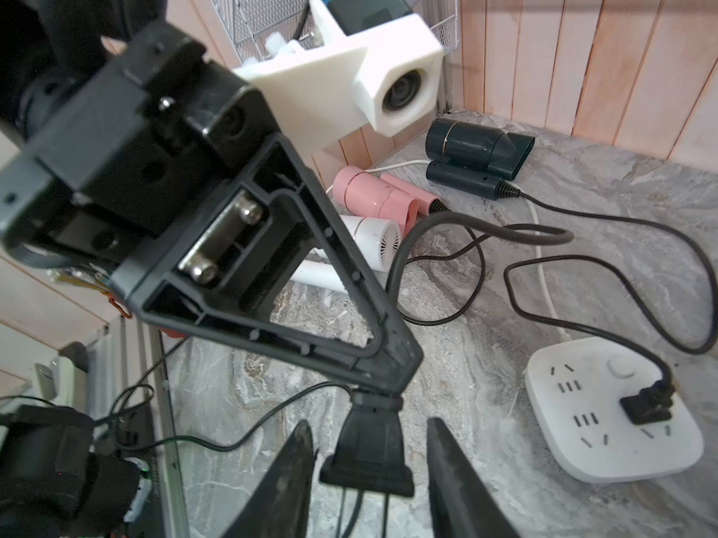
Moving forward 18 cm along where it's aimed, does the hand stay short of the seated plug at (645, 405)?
no
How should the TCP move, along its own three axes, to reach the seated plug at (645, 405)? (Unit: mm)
right by 197 mm, then down by 94 mm, then forward by 91 mm
